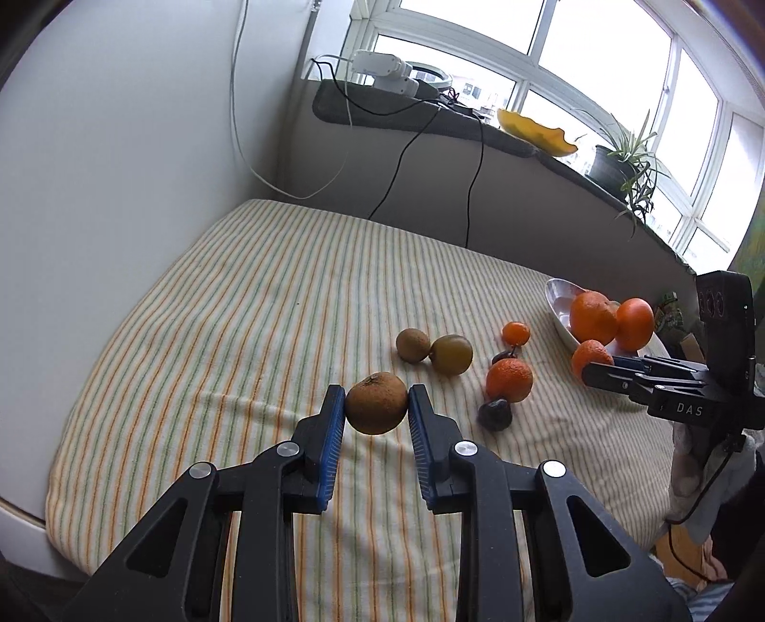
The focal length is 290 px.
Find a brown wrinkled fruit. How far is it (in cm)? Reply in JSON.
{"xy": [377, 403], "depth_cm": 11.1}
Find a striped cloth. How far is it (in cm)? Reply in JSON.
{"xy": [268, 306], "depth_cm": 23.4}
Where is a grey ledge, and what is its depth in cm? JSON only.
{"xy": [431, 120], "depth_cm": 41.5}
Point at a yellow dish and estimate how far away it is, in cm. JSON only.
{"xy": [536, 132], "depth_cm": 43.8}
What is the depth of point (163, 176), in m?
0.183
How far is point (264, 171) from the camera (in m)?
0.427
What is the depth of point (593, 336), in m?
0.278
